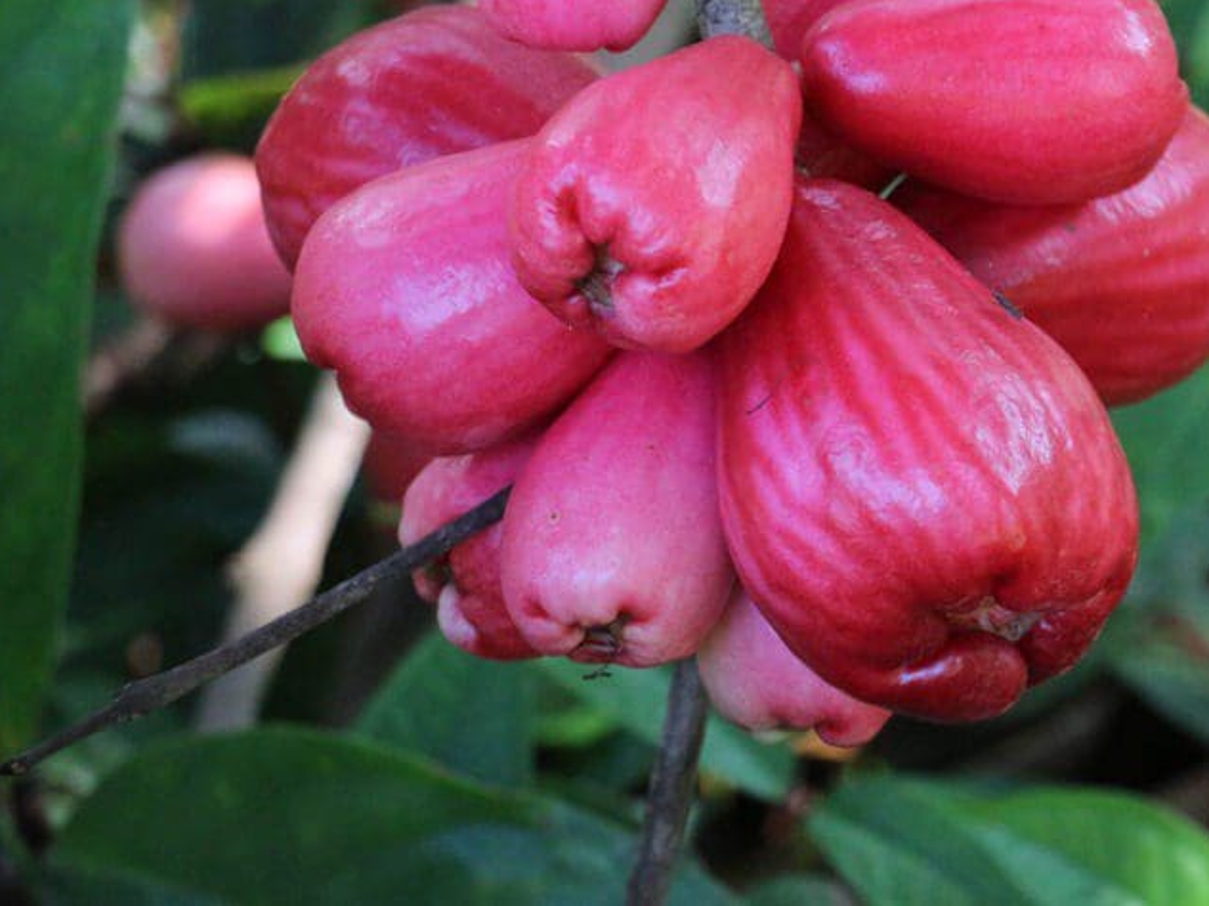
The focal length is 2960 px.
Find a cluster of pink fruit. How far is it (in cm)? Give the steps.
Pixel: (759, 278)
Opposite edges: (337, 52), (1133, 497)
Size in pixels = √((1133 - 337)² + (497 - 52)²) = 912 px
True size ≈ 10.3 cm
Depth = focal length × true size / size in pixels = 2960 × 10.3 / 912 = 33.4 cm
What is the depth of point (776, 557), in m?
0.321
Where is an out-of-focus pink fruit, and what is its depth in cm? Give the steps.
Pixel: (201, 247)
Opposite edges: (161, 169), (241, 329)
Size in pixels = √((241 - 161)² + (329 - 169)²) = 179 px
True size ≈ 3.5 cm
Depth = focal length × true size / size in pixels = 2960 × 3.5 / 179 = 57.9 cm
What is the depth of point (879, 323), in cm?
32.2
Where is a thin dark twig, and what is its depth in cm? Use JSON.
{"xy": [262, 639], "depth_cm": 31.8}
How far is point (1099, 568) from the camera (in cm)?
32.4
